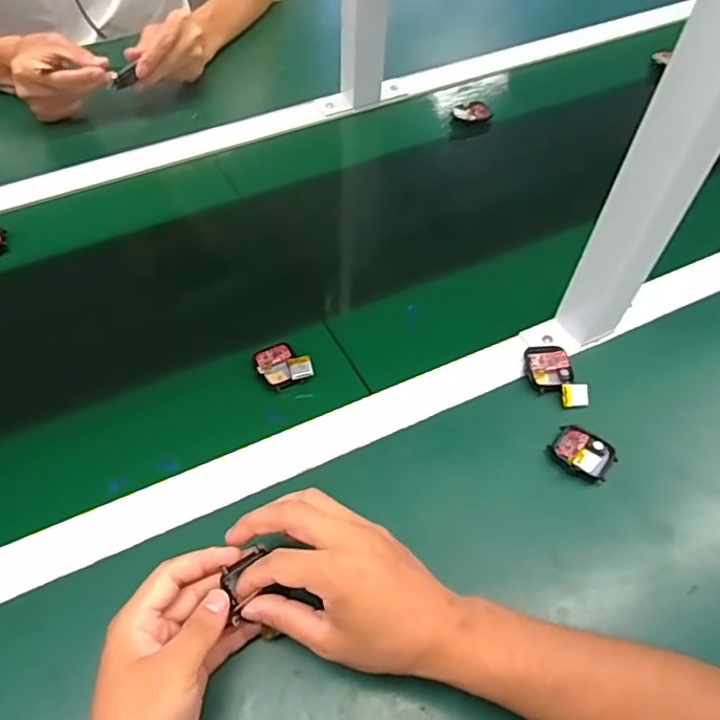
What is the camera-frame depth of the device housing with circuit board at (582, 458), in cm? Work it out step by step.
Edge pixels: (554, 438), (609, 469)
Actual span across the view ≈ 5.1 cm
Span in pixels = sqrt((609 - 554)^2 + (469 - 438)^2) = 63 px
Focal length ≈ 600 px
Depth = focal length * actual span / span in pixels = 600 * 5.1 / 63 = 48.6 cm
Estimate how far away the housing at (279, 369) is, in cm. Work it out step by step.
Edge pixels: (257, 375), (310, 356)
Actual span across the view ≈ 5.0 cm
Span in pixels = sqrt((310 - 257)^2 + (375 - 356)^2) = 56 px
Depth = focal length * actual span / span in pixels = 600 * 5.0 / 56 = 53.6 cm
